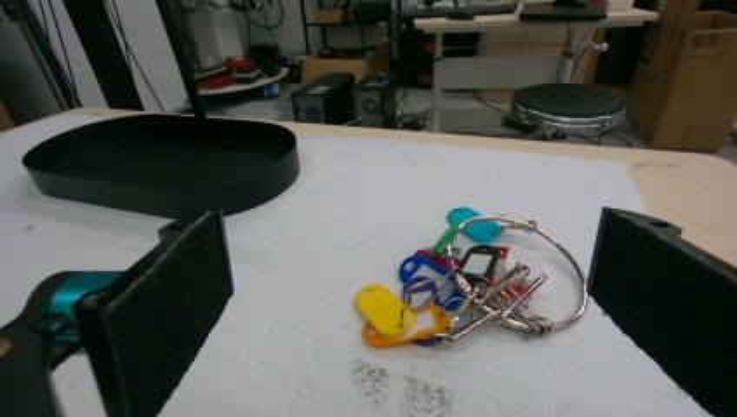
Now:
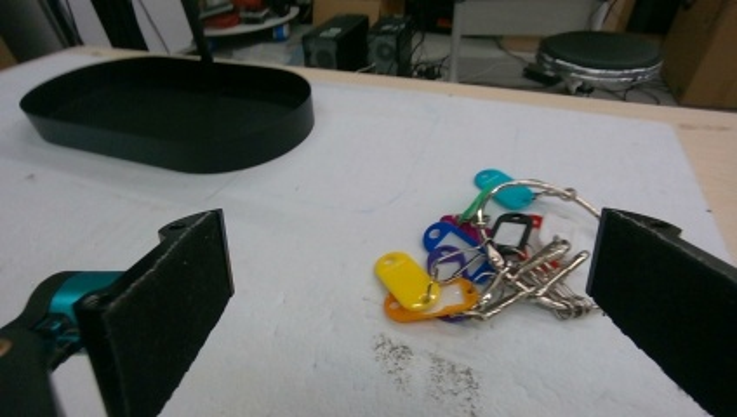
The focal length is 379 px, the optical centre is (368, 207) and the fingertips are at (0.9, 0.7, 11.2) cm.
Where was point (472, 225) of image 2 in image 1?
[442, 257]
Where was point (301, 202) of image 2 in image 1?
[286, 243]
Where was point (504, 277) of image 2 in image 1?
[472, 301]
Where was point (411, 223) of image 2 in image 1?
[387, 257]
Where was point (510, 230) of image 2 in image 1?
[478, 260]
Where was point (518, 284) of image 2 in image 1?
[485, 307]
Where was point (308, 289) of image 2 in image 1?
[291, 321]
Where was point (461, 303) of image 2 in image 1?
[432, 326]
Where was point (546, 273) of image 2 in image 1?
[510, 297]
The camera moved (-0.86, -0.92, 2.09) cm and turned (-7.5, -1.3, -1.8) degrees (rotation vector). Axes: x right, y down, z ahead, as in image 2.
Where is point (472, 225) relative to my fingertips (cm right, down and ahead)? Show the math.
Same point in image 1: (442, 257)
Lens distortion: small
Without the rotation = (442, 257) rotated by (7.5, 1.3, 1.8) degrees = (449, 210)
Shift in x = 449 - 472 = -23 px
Pixels from centre = 449 - 368 = 81 px
Depth = (focal length * move right - pixels from centre * move ahead) / shift = (379 * (-0.86) - 81 * 2.09) / (-23) = (-325.94 - 169.29) / (-23) = -495.23 / (-23) = 21.5 cm
Right of the camera = (x - centre x) * depth / focal length = (472 - 368) * 21.5 / 379 = 5.9 cm
Down from the camera = (y - centre y) * depth / focal length = (225 - 207) * 21.5 / 379 = 1.0 cm
Offset = (right, down, depth) - fingertips = (5.9, 1.0, 21.5) - (0.9, 0.7, 11.2) = (5.0, 0.3, 10.3) cm
Between the fingers? no
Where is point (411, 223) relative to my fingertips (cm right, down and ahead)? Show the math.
Same point in image 1: (387, 257)
Lens distortion: small
Without the rotation = (387, 257) rotated by (7.5, 1.3, 1.8) degrees = (395, 208)
Shift in x = 395 - 411 = -16 px
Pixels from centre = 395 - 368 = 27 px
Depth = (focal length * move right - pixels from centre * move ahead) / shift = (379 * (-0.86) - 27 * 2.09) / (-16) = (-325.94 - 56.43) / (-16) = -382.37 / (-16) = 23.9 cm
Right of the camera = (x - centre x) * depth / focal length = (411 - 368) * 23.9 / 379 = 2.7 cm
Down from the camera = (y - centre y) * depth / focal length = (223 - 207) * 23.9 / 379 = 1.0 cm
Offset = (right, down, depth) - fingertips = (2.7, 1.0, 23.9) - (0.9, 0.7, 11.2) = (1.8, 0.3, 12.7) cm
Between the fingers? no
